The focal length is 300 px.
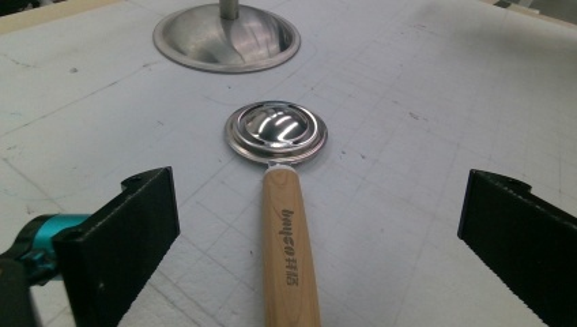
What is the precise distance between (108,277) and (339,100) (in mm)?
222

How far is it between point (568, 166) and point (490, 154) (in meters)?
0.06

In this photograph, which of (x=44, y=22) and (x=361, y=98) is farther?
(x=44, y=22)

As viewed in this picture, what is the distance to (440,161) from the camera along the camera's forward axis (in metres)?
0.21

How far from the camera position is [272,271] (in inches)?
5.02

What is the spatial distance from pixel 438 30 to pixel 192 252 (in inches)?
15.63

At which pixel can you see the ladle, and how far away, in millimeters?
(276, 134), 204 millimeters

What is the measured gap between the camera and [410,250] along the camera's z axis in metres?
0.17

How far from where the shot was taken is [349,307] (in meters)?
0.14

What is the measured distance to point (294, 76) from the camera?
26.8cm

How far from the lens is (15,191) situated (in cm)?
16.2

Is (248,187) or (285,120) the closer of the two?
(248,187)

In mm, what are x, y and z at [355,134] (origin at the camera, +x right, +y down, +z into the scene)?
(51, -22, 225)

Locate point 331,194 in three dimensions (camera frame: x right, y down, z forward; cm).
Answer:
(2.6, 1.9, 18.4)

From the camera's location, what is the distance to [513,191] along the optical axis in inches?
2.90

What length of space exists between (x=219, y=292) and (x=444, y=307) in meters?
0.11

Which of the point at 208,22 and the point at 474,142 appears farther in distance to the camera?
the point at 208,22

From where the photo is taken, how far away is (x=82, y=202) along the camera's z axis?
0.531 feet
